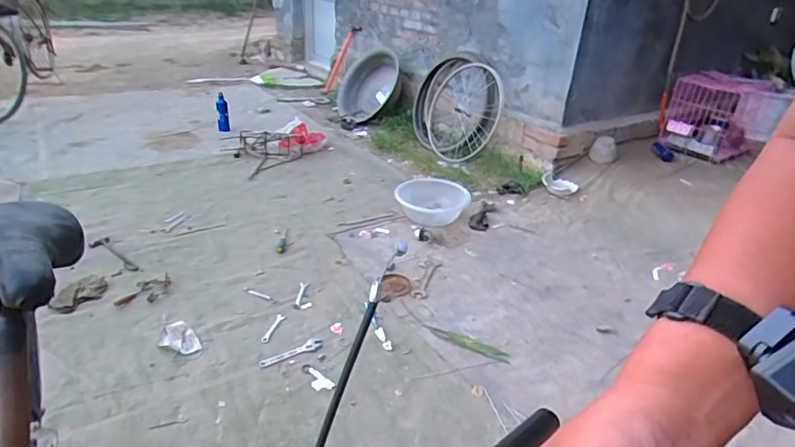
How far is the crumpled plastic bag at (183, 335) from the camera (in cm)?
156.5
